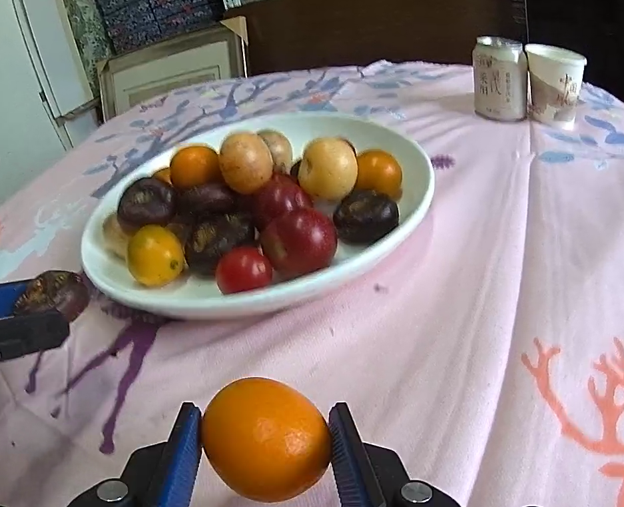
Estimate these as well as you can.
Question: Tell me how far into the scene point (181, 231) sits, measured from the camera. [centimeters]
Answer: 26.4 cm from the camera.

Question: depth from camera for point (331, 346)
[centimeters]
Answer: Depth: 20.2 cm.

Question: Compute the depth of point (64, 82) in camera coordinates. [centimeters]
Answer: The depth is 130.1 cm.

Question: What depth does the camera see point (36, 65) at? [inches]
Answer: I'd estimate 46.1 in.

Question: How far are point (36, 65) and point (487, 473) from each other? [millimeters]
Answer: I'd say 1705 mm.

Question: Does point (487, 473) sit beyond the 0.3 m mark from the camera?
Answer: no

